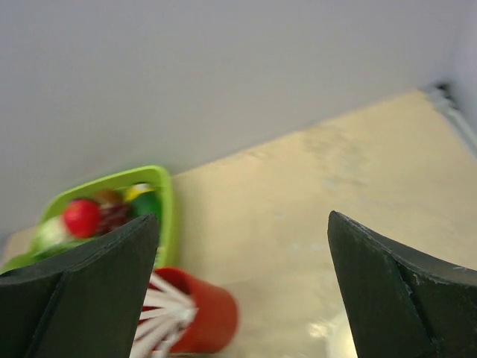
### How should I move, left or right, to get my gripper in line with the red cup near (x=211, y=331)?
Left, as far as I can tell.

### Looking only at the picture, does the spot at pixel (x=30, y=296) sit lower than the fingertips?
Yes.

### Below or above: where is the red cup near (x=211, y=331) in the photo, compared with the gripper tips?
The red cup near (x=211, y=331) appears below the gripper tips in the photo.

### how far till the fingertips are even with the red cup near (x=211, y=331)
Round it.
0.02 meters ahead.

